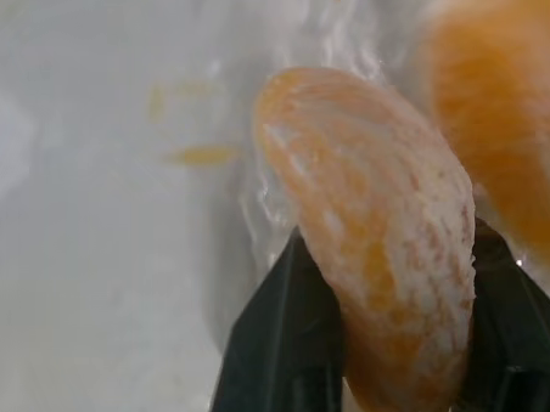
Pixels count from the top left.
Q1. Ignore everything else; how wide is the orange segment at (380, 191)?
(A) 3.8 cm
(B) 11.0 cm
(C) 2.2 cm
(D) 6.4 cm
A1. C

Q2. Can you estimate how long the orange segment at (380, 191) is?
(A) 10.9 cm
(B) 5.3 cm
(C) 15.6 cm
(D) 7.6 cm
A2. B

